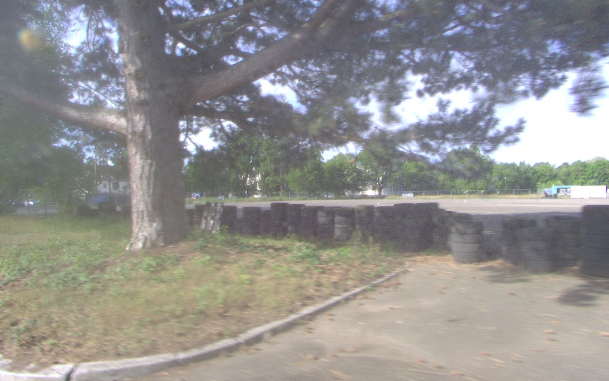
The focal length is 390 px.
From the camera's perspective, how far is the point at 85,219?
17.3 meters

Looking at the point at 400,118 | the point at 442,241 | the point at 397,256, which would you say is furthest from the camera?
the point at 442,241

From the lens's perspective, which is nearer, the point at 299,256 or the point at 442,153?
the point at 299,256

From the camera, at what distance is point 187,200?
296 inches

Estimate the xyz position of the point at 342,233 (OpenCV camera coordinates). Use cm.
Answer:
(93, 99, 939)

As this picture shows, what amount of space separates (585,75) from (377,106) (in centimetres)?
213

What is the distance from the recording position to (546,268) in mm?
6600

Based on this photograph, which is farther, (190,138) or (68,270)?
(190,138)

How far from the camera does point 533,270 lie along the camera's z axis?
674 centimetres

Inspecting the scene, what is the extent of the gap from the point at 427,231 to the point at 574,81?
6.21 m

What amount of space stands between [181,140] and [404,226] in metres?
5.35

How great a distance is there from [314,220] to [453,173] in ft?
14.6

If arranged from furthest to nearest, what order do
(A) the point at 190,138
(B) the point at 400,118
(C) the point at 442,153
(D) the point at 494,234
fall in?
(A) the point at 190,138 → (D) the point at 494,234 → (C) the point at 442,153 → (B) the point at 400,118

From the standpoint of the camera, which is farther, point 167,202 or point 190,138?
point 190,138

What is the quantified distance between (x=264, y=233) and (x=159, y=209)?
6.57 m

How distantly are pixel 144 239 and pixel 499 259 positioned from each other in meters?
6.98

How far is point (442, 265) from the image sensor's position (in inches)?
302

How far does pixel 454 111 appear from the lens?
36.2 ft

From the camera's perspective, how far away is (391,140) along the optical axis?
21.3ft

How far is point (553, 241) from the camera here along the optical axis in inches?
266

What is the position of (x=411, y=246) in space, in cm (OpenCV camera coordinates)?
(256, 130, 917)

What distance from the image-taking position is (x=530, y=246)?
6.78 metres

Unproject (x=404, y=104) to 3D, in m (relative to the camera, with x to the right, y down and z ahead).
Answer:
(1.29, -1.07, 5.00)
